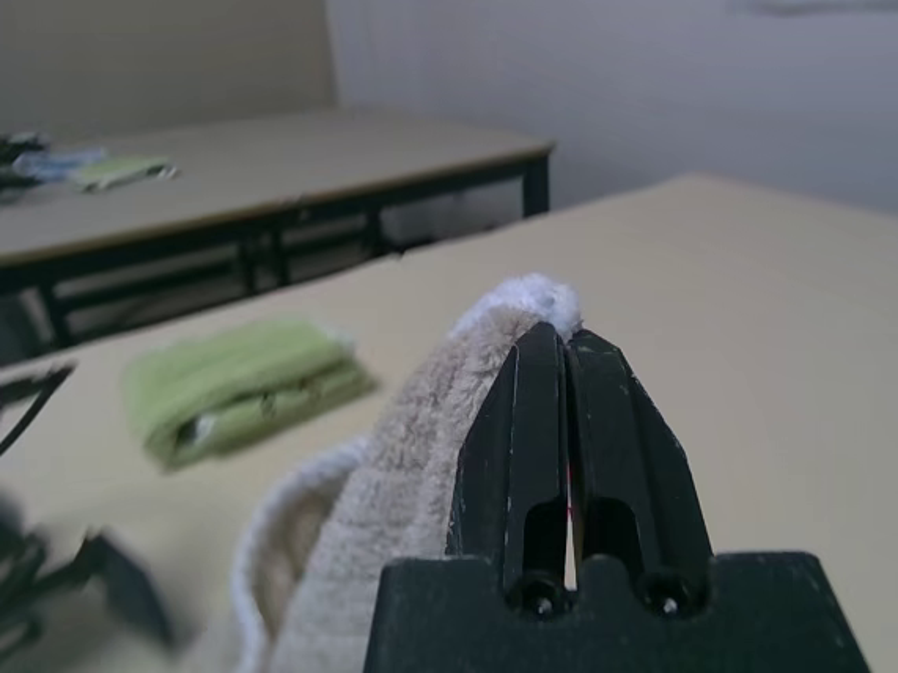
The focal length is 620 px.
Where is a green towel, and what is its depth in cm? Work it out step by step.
Position in the image: (208, 397)
Edges: (129, 421), (351, 347)
Apparent size = √((351 - 129)² + (421 - 347)²) = 234 px
Physical size ≈ 17.0 cm
Depth = focal length × physical size / apparent size = 620 × 17.0 / 234 = 45.0 cm
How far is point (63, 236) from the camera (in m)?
0.888
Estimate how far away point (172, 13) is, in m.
1.889
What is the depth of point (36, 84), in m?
1.734
